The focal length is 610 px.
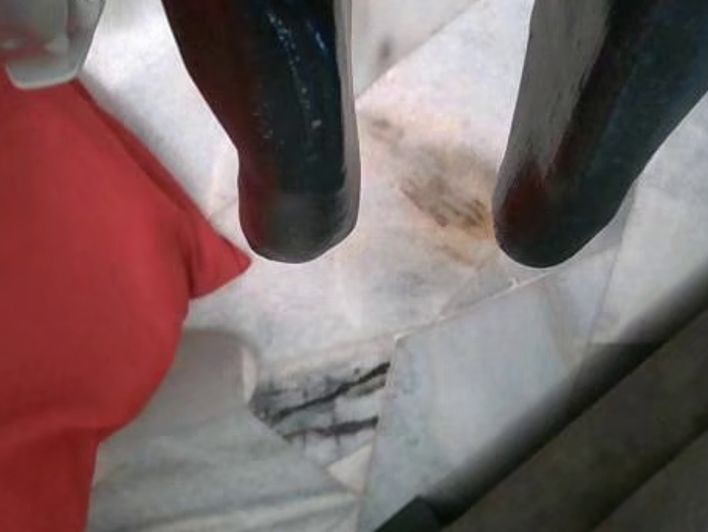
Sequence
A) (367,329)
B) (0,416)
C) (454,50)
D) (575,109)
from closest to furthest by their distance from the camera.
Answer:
(575,109) → (0,416) → (454,50) → (367,329)

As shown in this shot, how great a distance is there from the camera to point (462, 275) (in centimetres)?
72.2

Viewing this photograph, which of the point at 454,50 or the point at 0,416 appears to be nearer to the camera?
the point at 0,416

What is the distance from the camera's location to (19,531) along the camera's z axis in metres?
0.336

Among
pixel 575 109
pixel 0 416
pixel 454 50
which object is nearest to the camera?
pixel 575 109

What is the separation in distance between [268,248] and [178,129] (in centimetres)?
51.3

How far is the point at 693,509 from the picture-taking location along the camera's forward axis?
1.849ft

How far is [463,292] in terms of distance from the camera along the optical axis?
0.733 m

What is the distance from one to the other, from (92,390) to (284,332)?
29.4cm

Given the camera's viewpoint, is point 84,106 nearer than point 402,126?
Yes

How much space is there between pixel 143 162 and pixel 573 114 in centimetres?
53.4

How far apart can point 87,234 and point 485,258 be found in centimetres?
44.4

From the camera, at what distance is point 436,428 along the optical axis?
2.649ft

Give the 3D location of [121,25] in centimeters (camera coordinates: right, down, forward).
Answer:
(-20.0, -20.7, 52.5)

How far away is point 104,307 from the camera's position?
1.446 ft

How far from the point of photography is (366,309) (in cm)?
70.5

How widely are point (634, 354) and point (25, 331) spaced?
771 mm

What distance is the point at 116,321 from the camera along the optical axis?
1.470ft

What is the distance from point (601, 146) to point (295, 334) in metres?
0.641

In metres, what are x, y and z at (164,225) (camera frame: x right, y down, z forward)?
(-0.161, -0.035, 0.528)

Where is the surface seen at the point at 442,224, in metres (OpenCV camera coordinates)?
(0.100, -0.047, 0.687)

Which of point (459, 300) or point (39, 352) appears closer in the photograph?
point (39, 352)

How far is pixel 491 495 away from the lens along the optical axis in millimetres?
752
